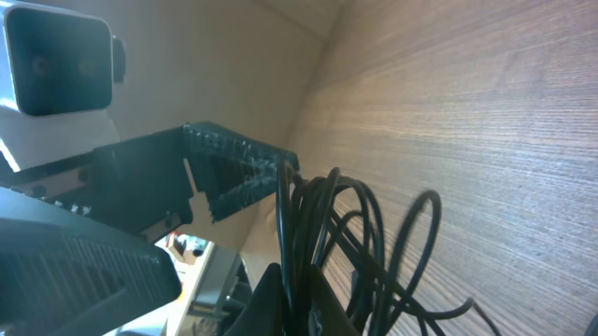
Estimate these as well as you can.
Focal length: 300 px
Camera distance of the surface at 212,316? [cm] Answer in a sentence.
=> In this image, the depth of the surface at 212,316 is roughly 231.9 cm.
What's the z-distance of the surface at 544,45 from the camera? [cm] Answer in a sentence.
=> The estimated depth of the surface at 544,45 from the camera is 27.5 cm.
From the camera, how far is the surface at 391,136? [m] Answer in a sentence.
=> The range from the camera to the surface at 391,136 is 0.437 m.
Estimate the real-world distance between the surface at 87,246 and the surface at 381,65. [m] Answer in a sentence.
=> The segment joining the surface at 87,246 and the surface at 381,65 has a length of 0.536 m.
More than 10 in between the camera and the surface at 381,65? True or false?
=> True.
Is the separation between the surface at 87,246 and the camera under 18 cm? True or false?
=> True.
